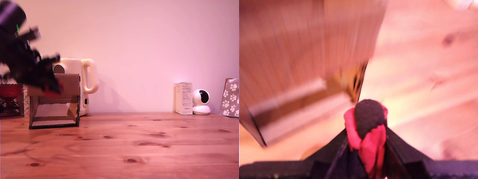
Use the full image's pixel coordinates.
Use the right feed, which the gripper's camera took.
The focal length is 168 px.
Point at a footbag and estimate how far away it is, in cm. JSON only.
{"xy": [368, 130], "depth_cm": 9.6}
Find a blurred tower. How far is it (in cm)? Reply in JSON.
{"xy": [305, 75], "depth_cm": 15.1}
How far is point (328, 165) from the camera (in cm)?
6.7
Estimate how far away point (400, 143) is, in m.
0.09
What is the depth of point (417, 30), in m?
0.41
